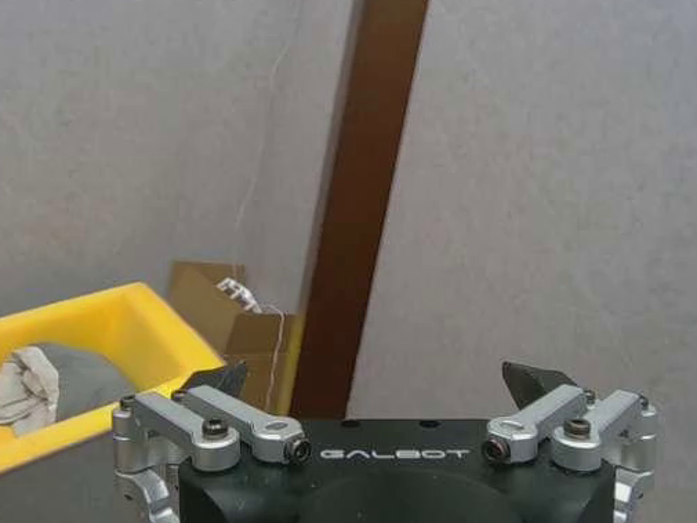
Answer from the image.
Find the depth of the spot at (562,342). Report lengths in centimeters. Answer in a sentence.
From where the picture was taken, the spot at (562,342) is about 110.8 centimeters away.
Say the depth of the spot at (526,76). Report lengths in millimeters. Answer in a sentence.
From the lens, the spot at (526,76) is about 1217 millimeters away.
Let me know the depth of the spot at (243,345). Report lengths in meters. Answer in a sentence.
The z-distance from the camera to the spot at (243,345) is 1.691 meters.
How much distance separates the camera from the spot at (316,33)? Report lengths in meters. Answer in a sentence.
From where the picture was taken, the spot at (316,33) is about 1.962 meters away.
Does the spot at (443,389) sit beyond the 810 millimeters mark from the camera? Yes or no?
yes
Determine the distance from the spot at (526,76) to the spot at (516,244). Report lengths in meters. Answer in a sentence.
The estimated distance from the spot at (516,244) to the spot at (526,76) is 0.386 meters.
